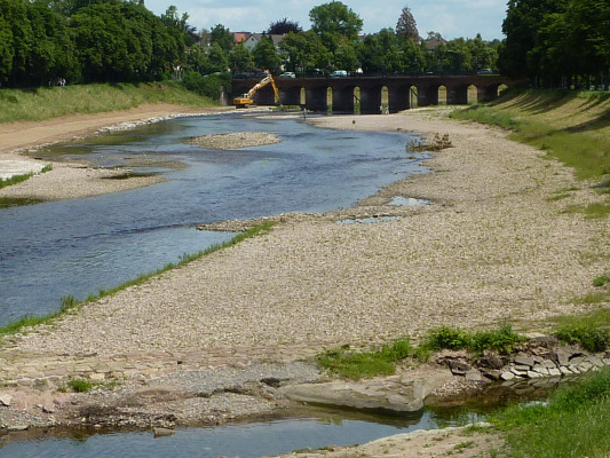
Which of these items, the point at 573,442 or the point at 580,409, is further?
the point at 580,409

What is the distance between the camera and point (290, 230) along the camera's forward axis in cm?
3978

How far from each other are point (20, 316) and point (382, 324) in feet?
35.7

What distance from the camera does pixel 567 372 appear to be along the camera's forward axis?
2139cm

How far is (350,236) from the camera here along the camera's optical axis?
123 ft

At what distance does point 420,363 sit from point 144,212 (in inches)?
1143

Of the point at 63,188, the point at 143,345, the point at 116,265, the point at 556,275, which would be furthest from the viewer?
the point at 63,188

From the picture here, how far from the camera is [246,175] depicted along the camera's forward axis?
6594cm

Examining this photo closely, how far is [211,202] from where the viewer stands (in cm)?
5229

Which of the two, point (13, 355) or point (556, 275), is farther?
point (556, 275)

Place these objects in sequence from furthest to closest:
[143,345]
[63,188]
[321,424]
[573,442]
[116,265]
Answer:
[63,188] > [116,265] > [143,345] > [321,424] > [573,442]

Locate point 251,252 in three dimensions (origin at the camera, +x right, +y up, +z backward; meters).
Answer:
(-2.01, -0.87, -34.85)

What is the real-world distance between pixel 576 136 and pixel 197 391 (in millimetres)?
55245

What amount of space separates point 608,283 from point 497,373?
756cm

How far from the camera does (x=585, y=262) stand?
30277mm

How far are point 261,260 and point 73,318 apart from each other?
895 cm

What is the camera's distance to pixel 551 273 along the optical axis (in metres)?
29.2

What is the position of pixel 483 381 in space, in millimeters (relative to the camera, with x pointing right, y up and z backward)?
(4012, -3441, -21335)

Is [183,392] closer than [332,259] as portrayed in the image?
Yes

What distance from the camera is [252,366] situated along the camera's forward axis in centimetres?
2151

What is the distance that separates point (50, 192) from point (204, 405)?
38349 millimetres

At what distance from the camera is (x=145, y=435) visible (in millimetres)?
18881

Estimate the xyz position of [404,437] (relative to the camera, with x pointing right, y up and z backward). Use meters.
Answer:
(1.81, -3.80, -17.17)
